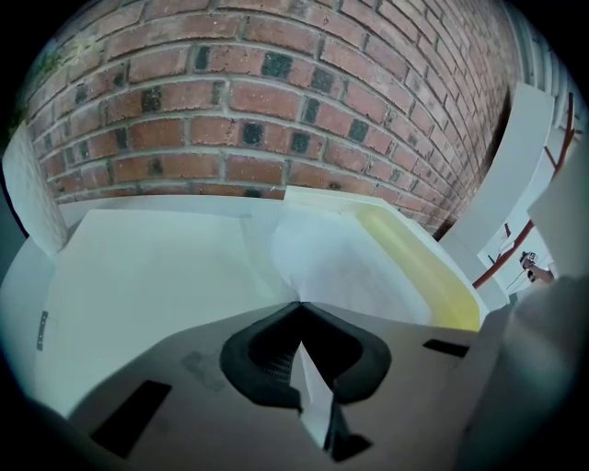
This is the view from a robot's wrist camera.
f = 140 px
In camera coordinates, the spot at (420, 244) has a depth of 17.6 cm.
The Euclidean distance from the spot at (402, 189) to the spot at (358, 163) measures 21.6 cm.
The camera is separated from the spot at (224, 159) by 20.6 cm.
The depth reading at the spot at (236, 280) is 13.6 cm.
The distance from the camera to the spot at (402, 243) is 20.8 cm.
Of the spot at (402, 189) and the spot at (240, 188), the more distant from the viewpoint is the spot at (402, 189).
